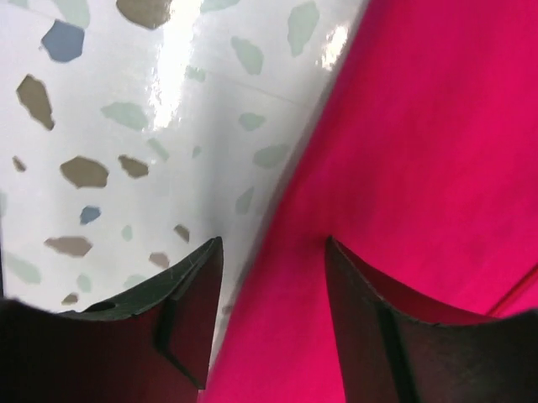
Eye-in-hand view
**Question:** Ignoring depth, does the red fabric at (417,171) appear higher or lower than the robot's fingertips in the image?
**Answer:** The red fabric at (417,171) is higher in the image.

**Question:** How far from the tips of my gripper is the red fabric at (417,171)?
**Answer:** I estimate 7.0 centimeters.

